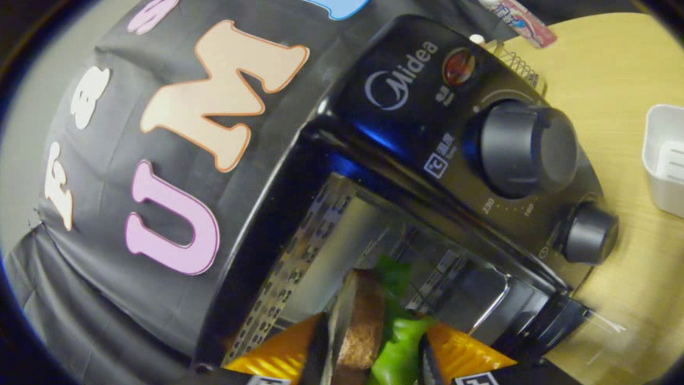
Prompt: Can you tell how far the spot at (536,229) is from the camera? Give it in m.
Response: Looking through the camera, the spot at (536,229) is about 0.076m away.

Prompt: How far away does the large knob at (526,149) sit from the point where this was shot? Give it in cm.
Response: In this image, the depth of the large knob at (526,149) is roughly 5.4cm.

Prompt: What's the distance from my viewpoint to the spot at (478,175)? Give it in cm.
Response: Measured from the camera, the spot at (478,175) is 6.8cm away.

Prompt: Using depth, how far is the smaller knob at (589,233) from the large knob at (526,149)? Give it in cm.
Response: The direct distance between the smaller knob at (589,233) and the large knob at (526,149) works out to 7.2cm.

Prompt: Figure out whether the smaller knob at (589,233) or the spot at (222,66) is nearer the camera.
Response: In this photo, of the spot at (222,66) and the smaller knob at (589,233), the one closer to the camera is the smaller knob at (589,233).

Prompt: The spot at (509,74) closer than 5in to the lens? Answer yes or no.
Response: Yes

